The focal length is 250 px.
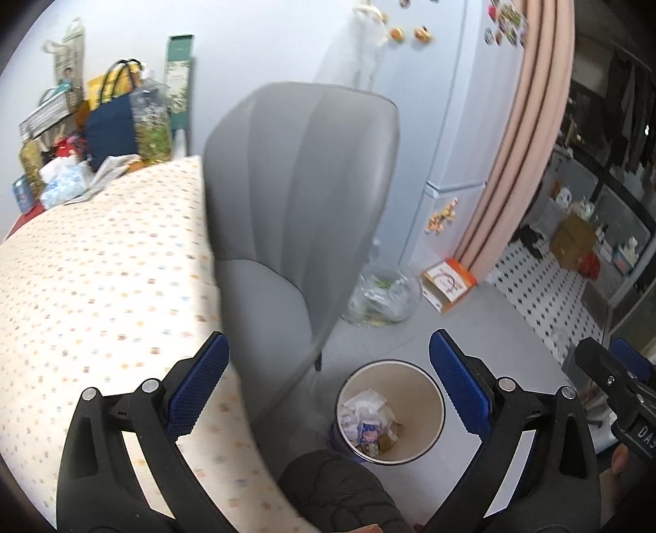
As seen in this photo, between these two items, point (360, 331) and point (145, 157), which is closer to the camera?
point (145, 157)

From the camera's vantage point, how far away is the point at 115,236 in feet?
0.879

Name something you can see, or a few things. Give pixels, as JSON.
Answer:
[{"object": "cream tablecloth", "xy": [103, 279]}]

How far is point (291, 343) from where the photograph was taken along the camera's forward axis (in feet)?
1.694

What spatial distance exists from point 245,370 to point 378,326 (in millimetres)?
724

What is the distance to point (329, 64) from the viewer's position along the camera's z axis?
80.4 centimetres

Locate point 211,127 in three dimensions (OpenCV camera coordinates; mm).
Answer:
(-453, -526, 803)

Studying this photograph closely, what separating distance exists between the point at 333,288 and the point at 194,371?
38.3cm

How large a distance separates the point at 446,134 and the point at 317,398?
101.7cm

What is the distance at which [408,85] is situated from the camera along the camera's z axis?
0.711 metres

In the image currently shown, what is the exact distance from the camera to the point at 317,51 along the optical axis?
759mm

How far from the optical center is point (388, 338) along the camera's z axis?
1033 mm

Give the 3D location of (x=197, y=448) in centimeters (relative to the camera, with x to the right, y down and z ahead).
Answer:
(-9.4, 13.3, 12.5)

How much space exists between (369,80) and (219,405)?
1.041 metres

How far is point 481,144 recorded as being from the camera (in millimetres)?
773

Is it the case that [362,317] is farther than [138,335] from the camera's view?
Yes

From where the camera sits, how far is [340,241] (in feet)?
1.384

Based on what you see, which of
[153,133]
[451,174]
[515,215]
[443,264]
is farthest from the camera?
[443,264]
